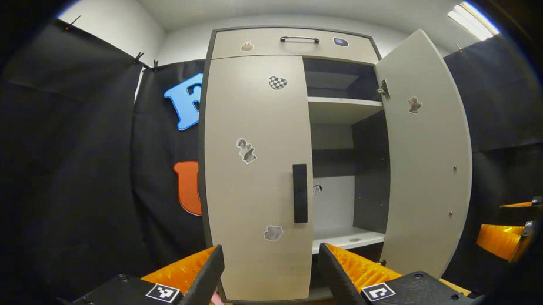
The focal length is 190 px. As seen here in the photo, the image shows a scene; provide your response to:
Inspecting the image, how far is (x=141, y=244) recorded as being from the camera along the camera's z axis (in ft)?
2.153

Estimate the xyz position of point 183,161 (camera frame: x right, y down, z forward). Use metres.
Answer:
(-0.414, 0.045, 0.821)

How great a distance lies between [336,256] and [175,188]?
2.815ft

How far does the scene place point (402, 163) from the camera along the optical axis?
15.00 inches

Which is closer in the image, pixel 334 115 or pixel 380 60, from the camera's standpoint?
pixel 380 60

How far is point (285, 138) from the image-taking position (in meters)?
0.427

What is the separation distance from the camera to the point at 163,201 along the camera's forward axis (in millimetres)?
780

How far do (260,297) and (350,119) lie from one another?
73.2 centimetres

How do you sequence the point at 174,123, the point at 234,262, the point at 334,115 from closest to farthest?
the point at 234,262, the point at 334,115, the point at 174,123

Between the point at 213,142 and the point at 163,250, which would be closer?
the point at 213,142

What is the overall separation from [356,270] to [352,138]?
2.306 ft

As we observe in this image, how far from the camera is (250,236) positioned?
15.88 inches

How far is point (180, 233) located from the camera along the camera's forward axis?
0.773 meters

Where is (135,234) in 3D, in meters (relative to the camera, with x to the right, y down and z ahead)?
(-0.657, 0.425, 0.645)

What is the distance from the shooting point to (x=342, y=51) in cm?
46.2

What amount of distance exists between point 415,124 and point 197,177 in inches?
33.21

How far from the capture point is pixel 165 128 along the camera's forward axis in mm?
834

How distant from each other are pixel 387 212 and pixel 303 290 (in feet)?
1.173

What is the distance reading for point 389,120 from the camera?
43.2 cm

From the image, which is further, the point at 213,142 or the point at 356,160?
the point at 356,160

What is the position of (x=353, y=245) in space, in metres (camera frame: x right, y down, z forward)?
(0.225, 0.287, 0.422)

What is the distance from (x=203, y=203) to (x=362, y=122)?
594mm

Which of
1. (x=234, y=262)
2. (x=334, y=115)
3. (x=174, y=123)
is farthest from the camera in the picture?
(x=174, y=123)
